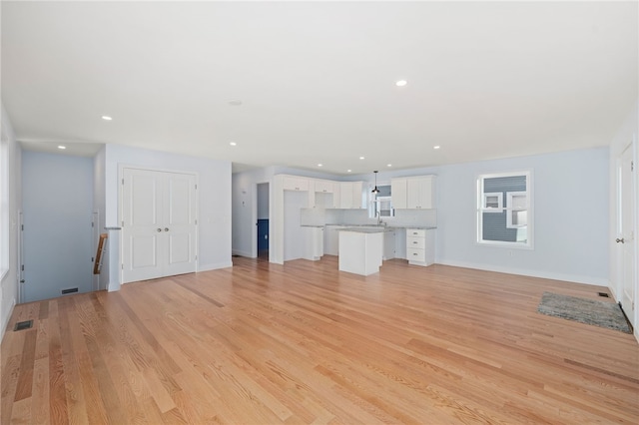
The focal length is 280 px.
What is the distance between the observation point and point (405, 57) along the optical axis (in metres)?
2.13

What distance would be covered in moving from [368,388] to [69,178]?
7.11 m

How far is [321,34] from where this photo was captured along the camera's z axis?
1.86m

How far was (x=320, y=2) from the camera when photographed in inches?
62.2

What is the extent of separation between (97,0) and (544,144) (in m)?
6.01

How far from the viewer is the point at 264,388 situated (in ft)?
6.76

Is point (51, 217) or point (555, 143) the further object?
point (51, 217)

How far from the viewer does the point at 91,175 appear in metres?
6.17

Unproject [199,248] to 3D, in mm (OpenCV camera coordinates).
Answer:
(-2607, 790, 6066)

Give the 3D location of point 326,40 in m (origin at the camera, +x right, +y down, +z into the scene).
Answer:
(0.05, -1.18, 1.92)

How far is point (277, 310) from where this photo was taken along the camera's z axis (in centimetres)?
368

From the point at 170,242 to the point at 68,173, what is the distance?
2710 millimetres

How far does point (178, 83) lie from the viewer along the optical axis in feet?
8.45

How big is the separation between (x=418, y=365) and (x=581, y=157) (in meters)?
5.47

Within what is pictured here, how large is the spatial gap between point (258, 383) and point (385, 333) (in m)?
1.47

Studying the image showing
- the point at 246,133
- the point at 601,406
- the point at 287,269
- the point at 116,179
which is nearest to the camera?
the point at 601,406

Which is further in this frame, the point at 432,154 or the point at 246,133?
the point at 432,154

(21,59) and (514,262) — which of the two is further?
(514,262)

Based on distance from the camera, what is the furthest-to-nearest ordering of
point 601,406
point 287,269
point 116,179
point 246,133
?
point 287,269, point 116,179, point 246,133, point 601,406

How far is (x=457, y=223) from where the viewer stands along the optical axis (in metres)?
6.70

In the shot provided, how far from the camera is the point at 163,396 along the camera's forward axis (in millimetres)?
1974

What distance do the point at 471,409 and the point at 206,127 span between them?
4147mm

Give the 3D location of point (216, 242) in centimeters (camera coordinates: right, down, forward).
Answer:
(-236, 69, 638)
